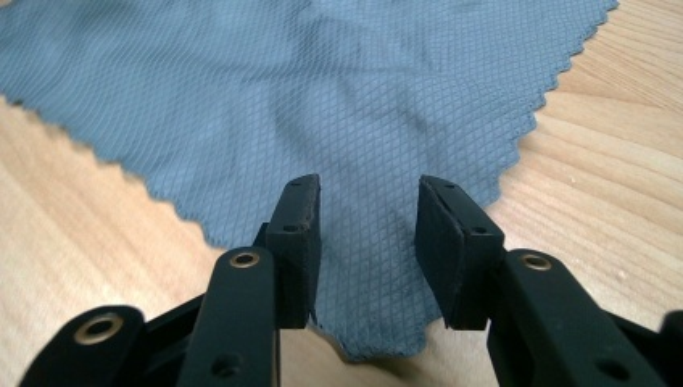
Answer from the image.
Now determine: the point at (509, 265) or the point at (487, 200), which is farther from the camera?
the point at (487, 200)
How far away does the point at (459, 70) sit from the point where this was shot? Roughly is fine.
6 inches
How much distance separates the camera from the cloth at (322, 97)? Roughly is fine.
5 inches
